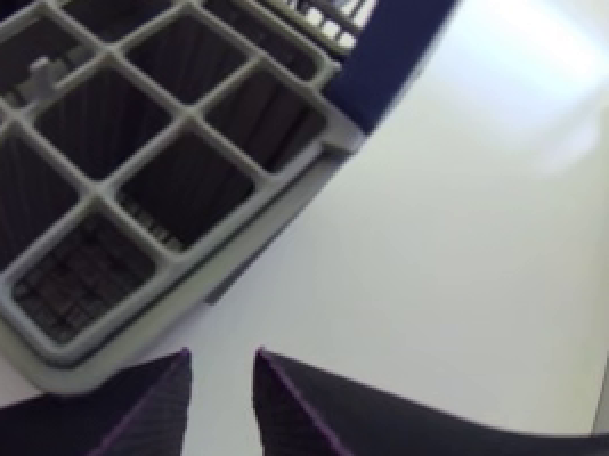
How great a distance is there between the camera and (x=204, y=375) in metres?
0.180

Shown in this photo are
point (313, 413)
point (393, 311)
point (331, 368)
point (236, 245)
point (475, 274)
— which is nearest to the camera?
point (313, 413)

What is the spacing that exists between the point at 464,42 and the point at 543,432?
0.827 ft

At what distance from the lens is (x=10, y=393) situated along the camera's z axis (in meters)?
0.149

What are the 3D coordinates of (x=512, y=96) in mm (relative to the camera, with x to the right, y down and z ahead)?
(146, -89, 331)

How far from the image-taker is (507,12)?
15.22 inches

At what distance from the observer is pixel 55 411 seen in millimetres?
60

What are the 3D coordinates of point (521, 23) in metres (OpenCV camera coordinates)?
(0.188, -0.170, 0.388)

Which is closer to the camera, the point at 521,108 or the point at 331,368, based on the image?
the point at 331,368

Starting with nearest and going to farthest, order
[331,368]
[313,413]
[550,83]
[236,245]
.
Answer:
[313,413] < [236,245] < [331,368] < [550,83]

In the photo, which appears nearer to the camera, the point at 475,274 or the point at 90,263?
the point at 90,263

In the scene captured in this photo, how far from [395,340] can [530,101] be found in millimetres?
221

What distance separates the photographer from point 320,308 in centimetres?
20.9

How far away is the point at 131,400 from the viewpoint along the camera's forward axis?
0.067m

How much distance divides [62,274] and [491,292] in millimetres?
200

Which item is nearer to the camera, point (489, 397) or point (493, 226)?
point (489, 397)

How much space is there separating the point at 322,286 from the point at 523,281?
123mm

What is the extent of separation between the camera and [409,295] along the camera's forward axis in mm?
229

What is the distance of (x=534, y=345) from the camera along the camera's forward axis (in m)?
0.250

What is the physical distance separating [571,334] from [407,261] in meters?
0.120

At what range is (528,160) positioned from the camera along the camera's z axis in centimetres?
30.8

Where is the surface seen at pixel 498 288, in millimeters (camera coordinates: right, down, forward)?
(101, 30, 254)

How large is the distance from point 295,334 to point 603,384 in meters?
0.199
